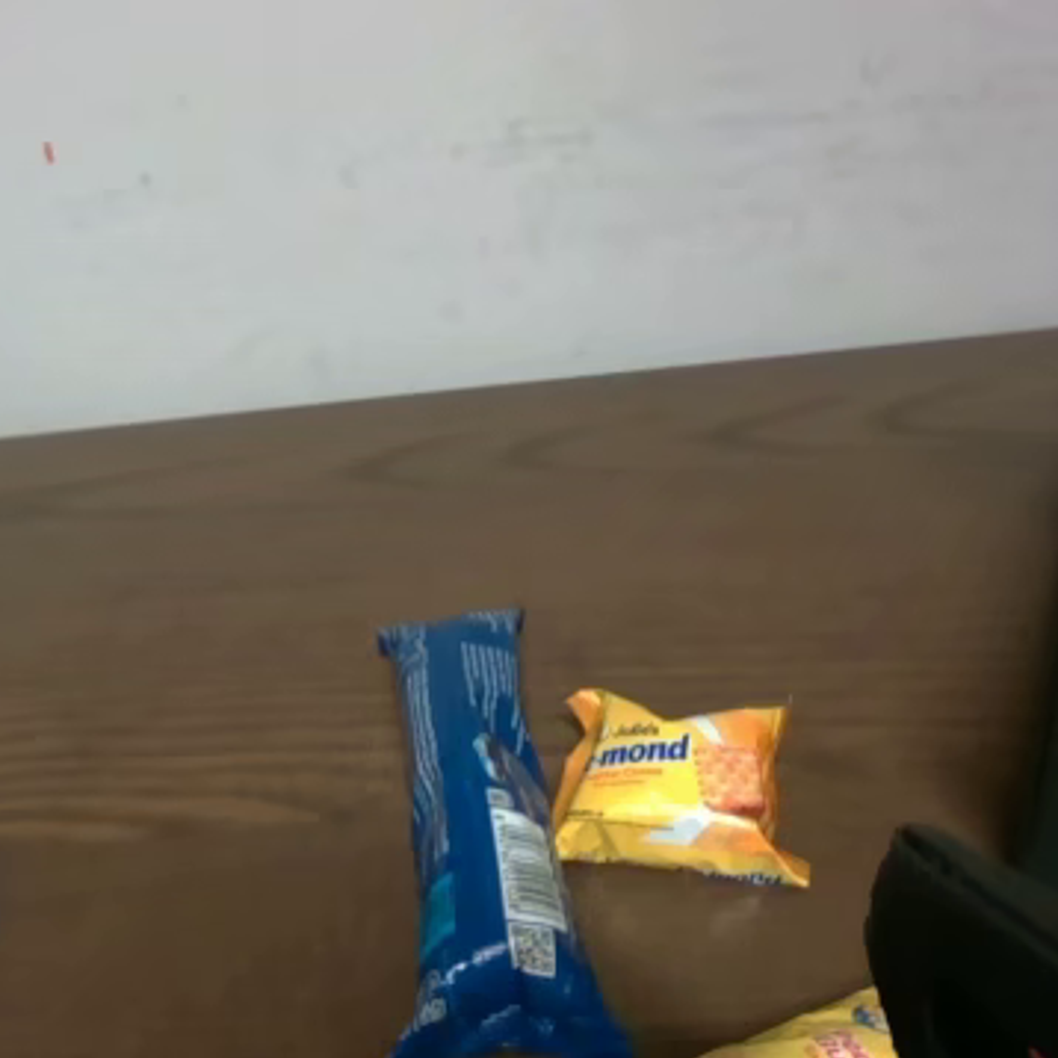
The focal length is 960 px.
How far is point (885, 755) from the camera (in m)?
0.316
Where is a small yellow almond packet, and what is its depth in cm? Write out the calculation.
Position in the image: (666, 787)
Endpoints: (566, 776), (774, 795)
Apparent size = sqrt((774 - 566)**2 + (795 - 776)**2) = 209 px
Actual size ~ 6.1 cm
Distance from the camera = focal length * actual size / apparent size = 960 * 6.1 / 209 = 28.0 cm
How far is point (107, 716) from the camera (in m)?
0.374
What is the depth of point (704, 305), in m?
0.591
